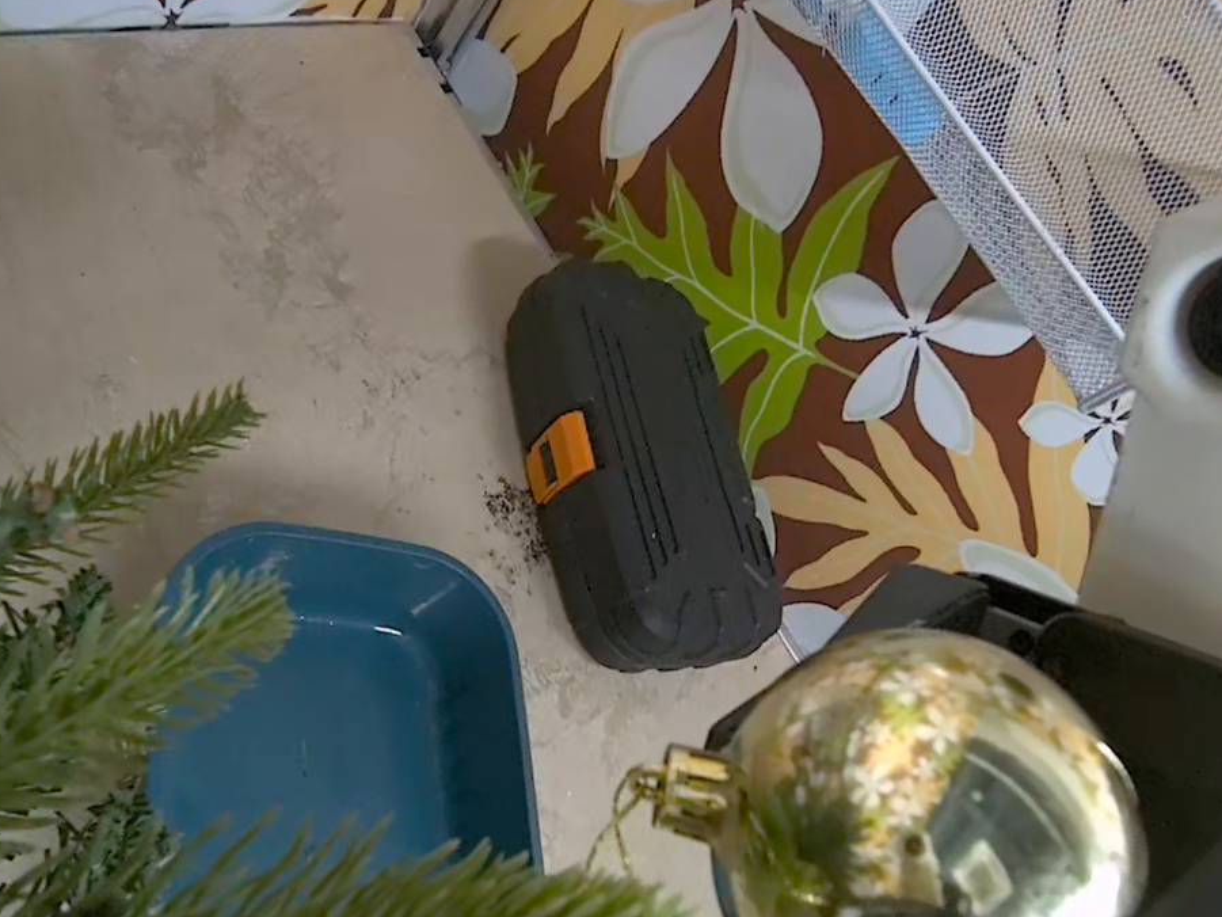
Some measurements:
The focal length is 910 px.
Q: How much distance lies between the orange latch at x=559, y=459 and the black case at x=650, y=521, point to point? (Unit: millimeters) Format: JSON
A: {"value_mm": 66}
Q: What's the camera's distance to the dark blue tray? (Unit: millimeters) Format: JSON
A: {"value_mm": 457}
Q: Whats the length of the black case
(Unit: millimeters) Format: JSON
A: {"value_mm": 249}
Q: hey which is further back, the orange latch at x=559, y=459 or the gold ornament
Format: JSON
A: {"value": "orange latch"}
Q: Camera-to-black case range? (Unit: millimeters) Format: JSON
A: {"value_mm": 538}
